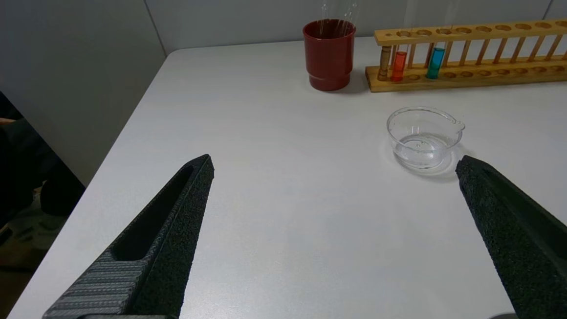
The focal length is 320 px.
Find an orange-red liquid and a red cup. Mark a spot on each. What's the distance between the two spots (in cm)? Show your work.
Orange-red liquid: pixel (401, 54), depth ≈ 49.5 cm
Red cup: pixel (324, 70), depth ≈ 49.9 cm
Difference across the image ≈ 12.2 cm
Depth difference = 49.9 − 49.5 = 0.4 cm
Distance = √(difference across the image² + depth difference²) = √(12.2² + 0.4²) = 12.2 cm
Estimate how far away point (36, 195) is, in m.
1.11
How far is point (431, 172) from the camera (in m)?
0.38
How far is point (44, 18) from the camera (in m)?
0.63
